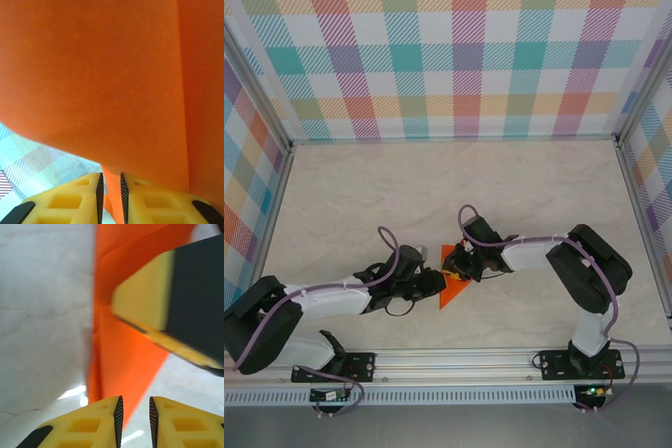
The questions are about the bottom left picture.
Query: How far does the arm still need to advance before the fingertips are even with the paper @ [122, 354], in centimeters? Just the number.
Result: 3.8
